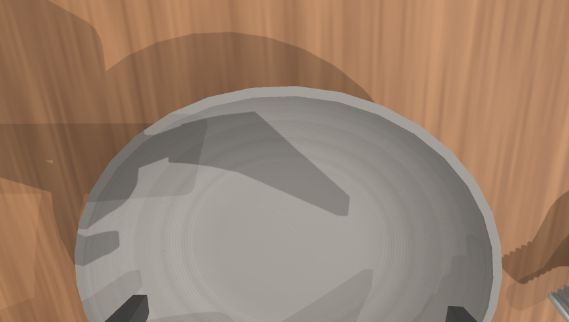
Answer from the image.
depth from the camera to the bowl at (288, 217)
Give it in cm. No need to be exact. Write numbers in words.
Seventeen centimetres
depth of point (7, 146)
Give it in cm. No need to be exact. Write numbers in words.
Sixteen centimetres
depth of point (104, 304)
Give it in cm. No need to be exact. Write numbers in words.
Sixteen centimetres
